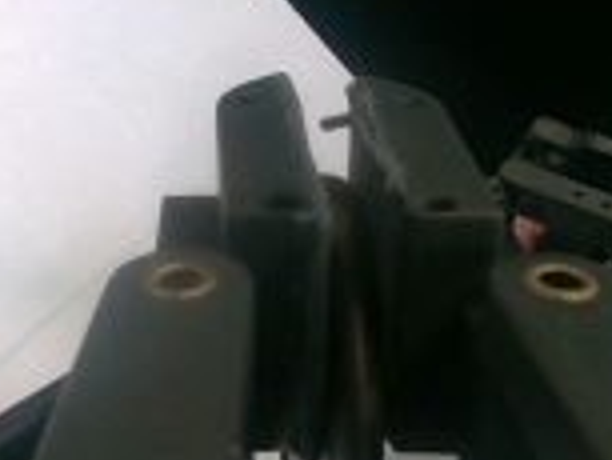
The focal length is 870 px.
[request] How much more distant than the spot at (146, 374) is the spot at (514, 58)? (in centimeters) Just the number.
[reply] 113.0
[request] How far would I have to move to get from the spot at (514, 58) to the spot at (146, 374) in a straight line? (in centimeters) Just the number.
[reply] 119.4
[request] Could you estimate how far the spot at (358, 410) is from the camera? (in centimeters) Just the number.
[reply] 9.1
